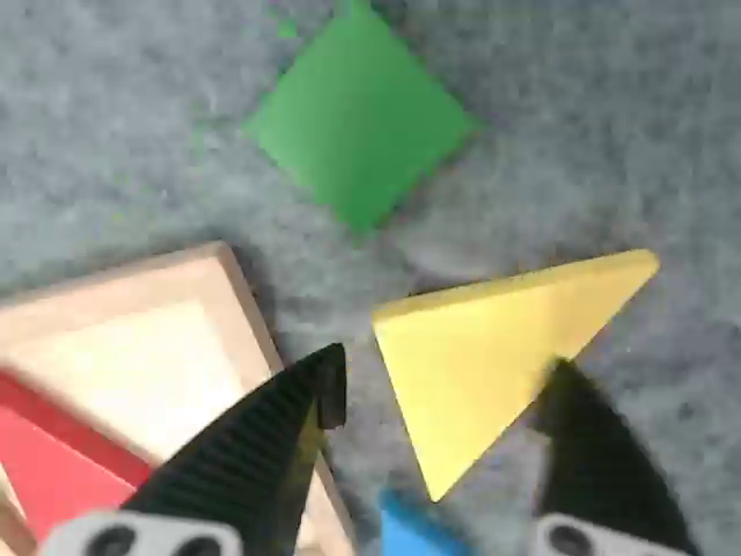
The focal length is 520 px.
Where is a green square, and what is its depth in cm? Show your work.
Pixel: (358, 115)
Edges: (296, 55), (417, 182)
Apparent span = √((417 − 296)² + (182 − 55)²) = 175 px
Physical span ≈ 3.7 cm
Depth = focal length × physical span ÷ apparent span = 520 × 3.7 ÷ 175 = 11.0 cm
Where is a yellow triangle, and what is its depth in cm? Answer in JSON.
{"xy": [499, 346], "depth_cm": 13.2}
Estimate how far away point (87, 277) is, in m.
0.141
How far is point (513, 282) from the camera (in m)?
0.131
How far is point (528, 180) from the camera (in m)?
0.129
